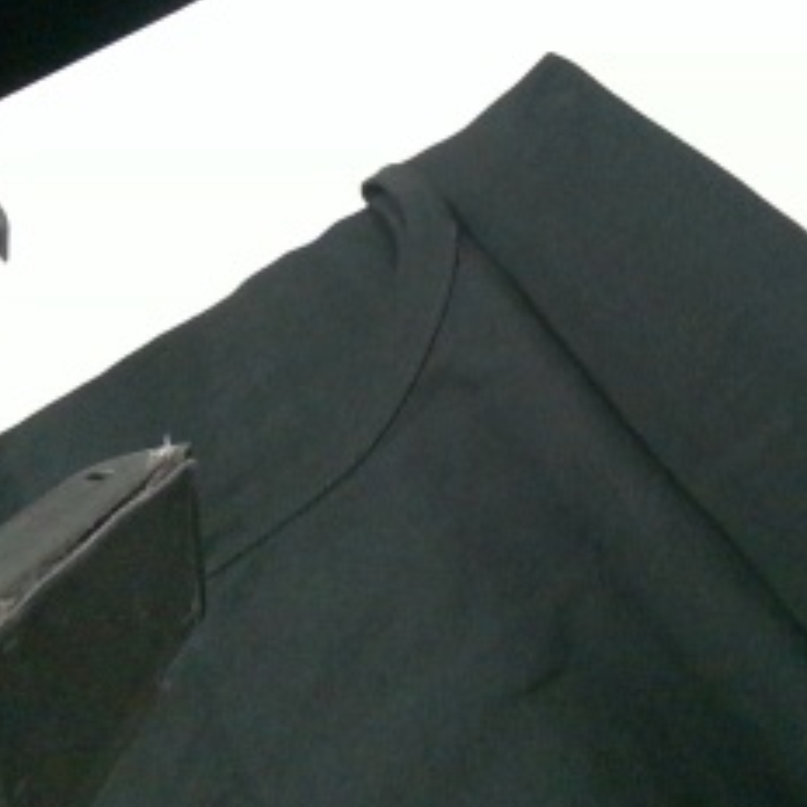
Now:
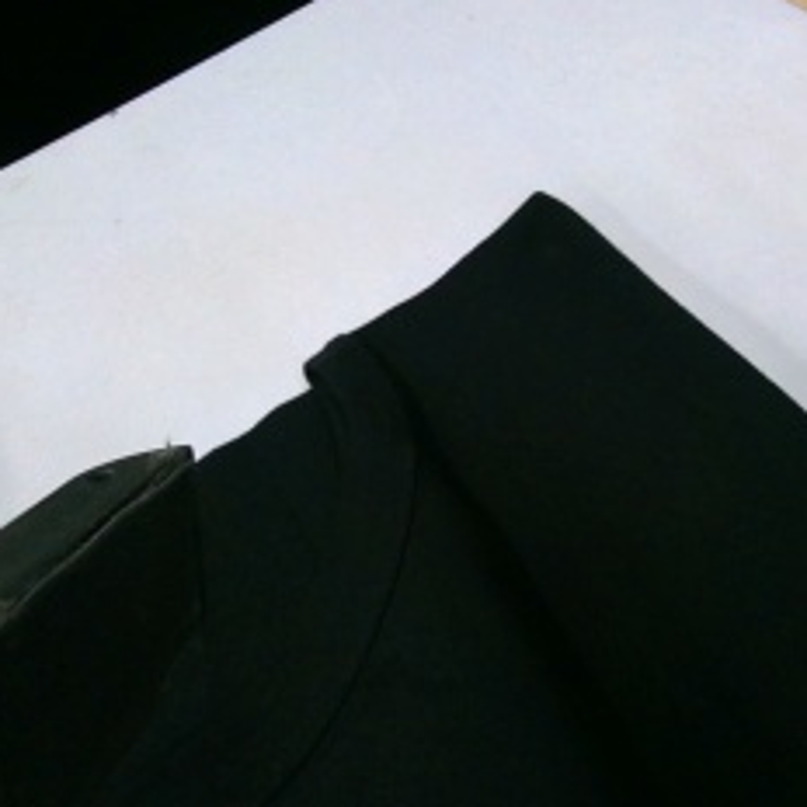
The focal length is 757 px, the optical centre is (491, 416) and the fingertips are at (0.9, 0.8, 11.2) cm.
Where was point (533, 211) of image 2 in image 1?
[547, 69]
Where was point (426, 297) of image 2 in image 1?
[463, 135]
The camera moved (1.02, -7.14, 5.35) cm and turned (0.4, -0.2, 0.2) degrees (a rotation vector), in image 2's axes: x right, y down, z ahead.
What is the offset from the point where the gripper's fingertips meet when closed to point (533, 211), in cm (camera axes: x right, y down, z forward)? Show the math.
Same point in image 1: (547, 69)
Lens distortion: small
Corrected for the turn = (547, 69) rotated by (-0.4, 0.2, -0.2) degrees = (548, 75)
Disparity in y = 75 - 211 = -136 px
Pixels from centre = 75 - 416 = -341 px
Depth = (focal length * move down - pixels from centre * move ahead) / disparity = (757 * (-7.14) - (-341) * 5.35) / (-136) = (-5404.98 - (-1824.35)) / (-136) = -3580.63 / (-136) = 26.3 cm
Right of the camera = (x - centre x) * depth / focal length = (533 - 491) * 26.3 / 757 = 1.5 cm
Down from the camera = (y - centre y) * depth / focal length = (211 - 416) * 26.3 / 757 = -7.1 cm
Offset = (right, down, depth) - fingertips = (1.5, -7.1, 26.3) - (0.9, 0.8, 11.2) = (0.6, -7.9, 15.1) cm
Between the fingers? no
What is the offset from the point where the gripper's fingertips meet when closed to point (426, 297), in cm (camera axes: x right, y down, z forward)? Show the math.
Same point in image 1: (463, 135)
Lens distortion: small
Corrected for the turn = (463, 135) rotated by (-0.4, 0.2, -0.2) degrees = (465, 141)
Disparity in y = 141 - 297 = -156 px
Pixels from centre = 141 - 416 = -275 px
Depth = (focal length * move down - pixels from centre * move ahead) / disparity = (757 * (-7.14) - (-275) * 5.35) / (-156) = (-5404.98 - (-1471.25)) / (-156) = -3933.73 / (-156) = 25.2 cm
Right of the camera = (x - centre x) * depth / focal length = (426 - 491) * 25.2 / 757 = -2.2 cm
Down from the camera = (y - centre y) * depth / focal length = (297 - 416) * 25.2 / 757 = -4.0 cm
Offset = (right, down, depth) - fingertips = (-2.2, -4.0, 25.2) - (0.9, 0.8, 11.2) = (-3.1, -4.8, 14.0) cm
Between the fingers? no
